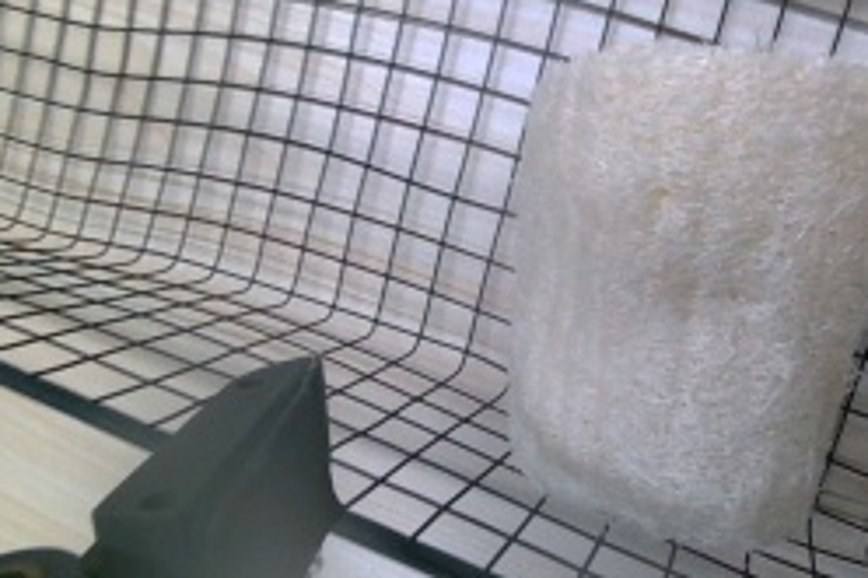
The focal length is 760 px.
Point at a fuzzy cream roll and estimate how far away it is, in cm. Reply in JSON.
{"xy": [701, 190], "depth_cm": 11.2}
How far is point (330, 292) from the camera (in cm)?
20.5
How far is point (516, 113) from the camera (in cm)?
18.4
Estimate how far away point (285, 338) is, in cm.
21.1
